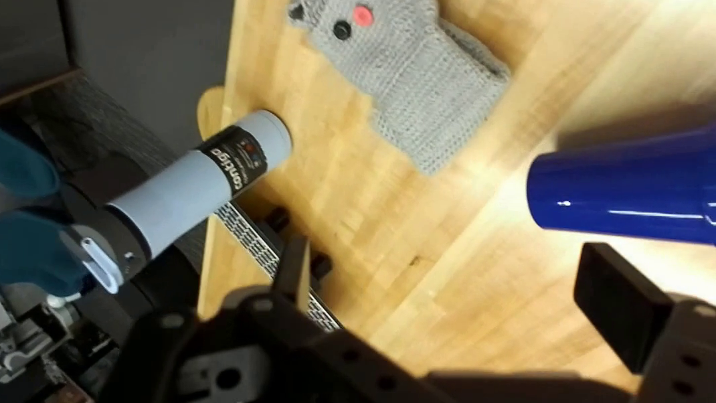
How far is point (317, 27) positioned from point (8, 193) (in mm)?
5310

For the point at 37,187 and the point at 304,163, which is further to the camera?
the point at 37,187

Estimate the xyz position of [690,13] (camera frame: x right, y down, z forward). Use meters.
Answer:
(0.218, -0.123, 0.324)

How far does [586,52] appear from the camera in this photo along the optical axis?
375 mm

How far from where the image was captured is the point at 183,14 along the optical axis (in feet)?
7.525

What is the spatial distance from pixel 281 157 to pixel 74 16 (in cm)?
294.6

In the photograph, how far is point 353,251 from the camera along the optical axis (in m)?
0.706

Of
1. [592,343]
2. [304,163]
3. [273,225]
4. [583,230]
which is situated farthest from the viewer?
[273,225]

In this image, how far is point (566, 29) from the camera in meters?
0.374

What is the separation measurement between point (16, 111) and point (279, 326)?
4690mm

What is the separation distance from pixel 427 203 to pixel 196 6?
6.656 ft

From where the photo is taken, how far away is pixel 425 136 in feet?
1.557

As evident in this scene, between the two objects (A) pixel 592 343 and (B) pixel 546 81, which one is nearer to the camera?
(B) pixel 546 81

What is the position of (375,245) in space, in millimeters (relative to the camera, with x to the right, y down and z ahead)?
(23, 60, 667)

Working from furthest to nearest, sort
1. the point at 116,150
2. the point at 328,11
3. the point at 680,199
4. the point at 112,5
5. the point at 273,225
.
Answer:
the point at 116,150
the point at 112,5
the point at 273,225
the point at 328,11
the point at 680,199

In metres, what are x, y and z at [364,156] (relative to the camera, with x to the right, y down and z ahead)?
(0.008, -0.054, 0.585)

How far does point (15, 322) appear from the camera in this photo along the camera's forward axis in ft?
21.257

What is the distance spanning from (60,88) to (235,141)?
3.782 m

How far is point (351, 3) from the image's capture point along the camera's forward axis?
0.449 m

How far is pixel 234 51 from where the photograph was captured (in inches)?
24.55

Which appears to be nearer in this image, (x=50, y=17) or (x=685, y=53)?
(x=685, y=53)

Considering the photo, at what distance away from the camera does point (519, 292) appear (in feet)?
1.805

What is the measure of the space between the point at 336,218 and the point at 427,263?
0.145 metres
